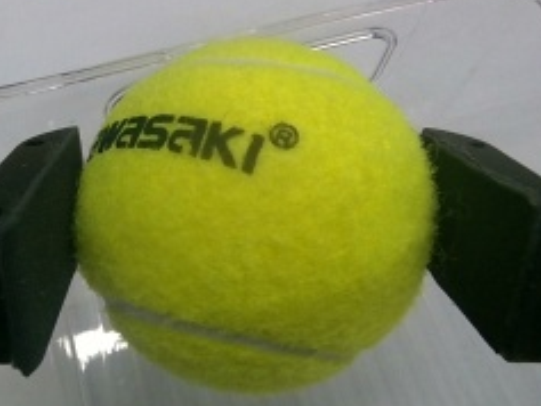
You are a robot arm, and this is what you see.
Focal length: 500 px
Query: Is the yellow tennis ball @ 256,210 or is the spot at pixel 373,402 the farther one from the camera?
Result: The spot at pixel 373,402
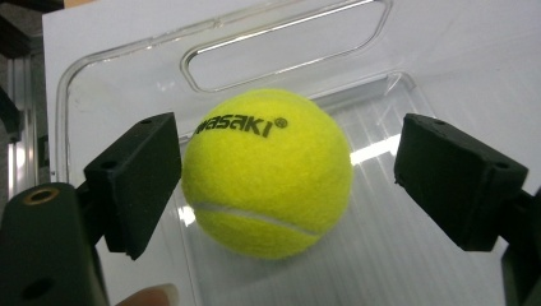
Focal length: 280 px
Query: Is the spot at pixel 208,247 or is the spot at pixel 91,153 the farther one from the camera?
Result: The spot at pixel 91,153
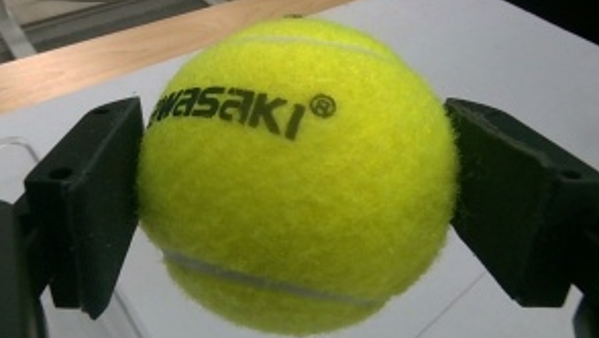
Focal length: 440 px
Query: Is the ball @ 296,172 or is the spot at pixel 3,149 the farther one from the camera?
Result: The spot at pixel 3,149
